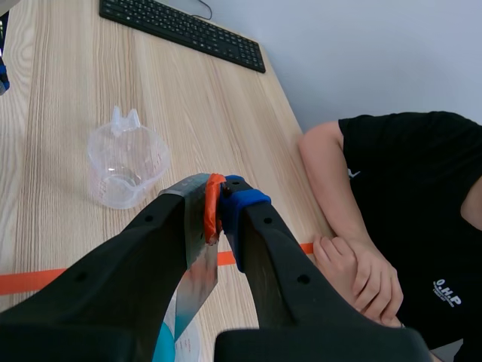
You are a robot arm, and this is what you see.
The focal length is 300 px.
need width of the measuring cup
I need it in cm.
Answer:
9.1 centimetres
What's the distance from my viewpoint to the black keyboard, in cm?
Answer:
64.8 centimetres
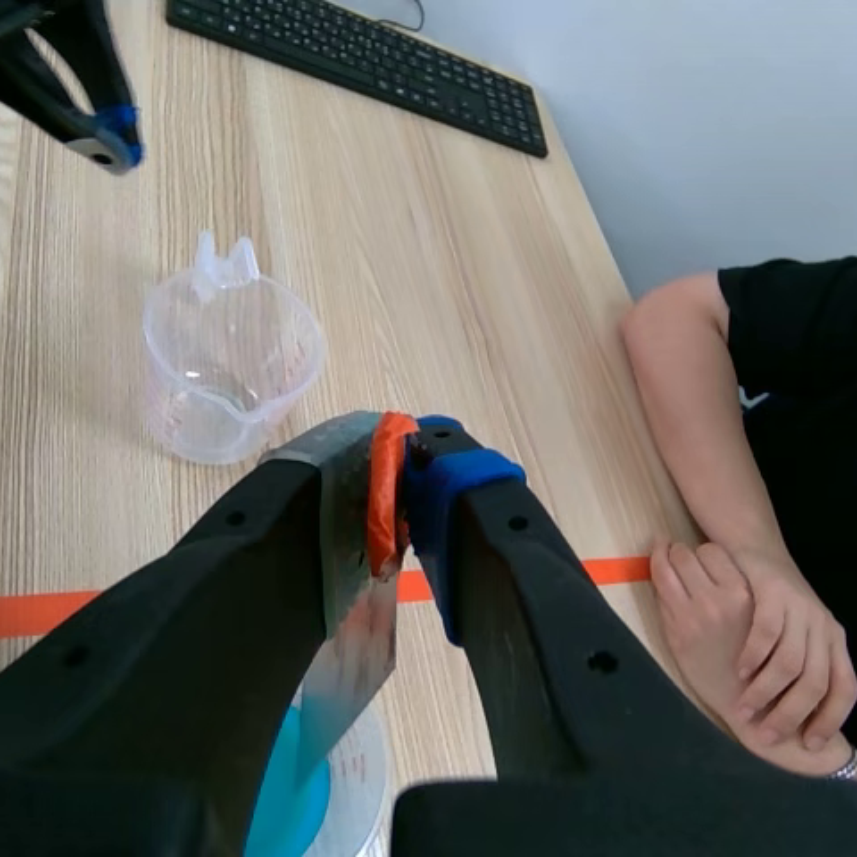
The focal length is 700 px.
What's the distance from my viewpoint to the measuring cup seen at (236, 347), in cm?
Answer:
43.9 centimetres
